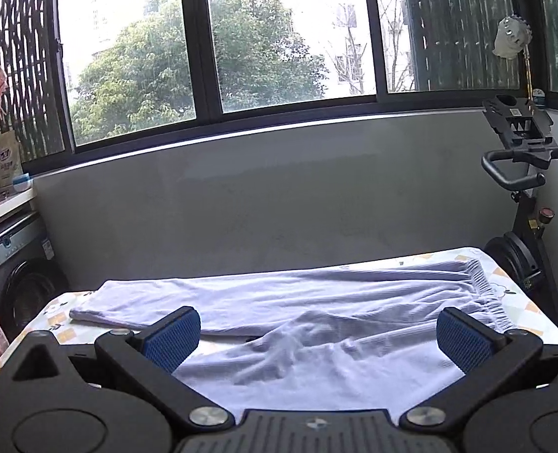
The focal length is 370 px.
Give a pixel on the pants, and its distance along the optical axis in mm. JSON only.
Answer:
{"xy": [320, 338], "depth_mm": 608}

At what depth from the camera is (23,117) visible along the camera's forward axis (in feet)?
5.07

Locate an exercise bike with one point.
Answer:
[533, 209]

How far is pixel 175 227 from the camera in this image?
4.997ft

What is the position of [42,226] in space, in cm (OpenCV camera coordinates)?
(-114.5, 0.6, 152.3)

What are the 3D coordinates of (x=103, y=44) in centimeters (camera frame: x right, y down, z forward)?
(-82.7, -81.8, 141.7)

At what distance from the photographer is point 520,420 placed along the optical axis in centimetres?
4.7

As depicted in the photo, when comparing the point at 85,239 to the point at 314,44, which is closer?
the point at 314,44

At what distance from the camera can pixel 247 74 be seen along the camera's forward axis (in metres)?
1.44

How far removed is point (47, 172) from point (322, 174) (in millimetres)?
1302

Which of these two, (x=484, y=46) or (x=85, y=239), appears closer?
(x=484, y=46)

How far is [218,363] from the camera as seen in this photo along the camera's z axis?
0.59m

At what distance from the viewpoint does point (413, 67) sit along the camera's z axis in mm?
1390

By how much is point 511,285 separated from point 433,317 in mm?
213

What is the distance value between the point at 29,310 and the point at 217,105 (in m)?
1.26

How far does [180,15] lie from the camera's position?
136.0 cm

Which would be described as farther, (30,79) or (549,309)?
(30,79)

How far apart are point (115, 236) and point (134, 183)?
0.27 meters

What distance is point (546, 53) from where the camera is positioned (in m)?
1.18
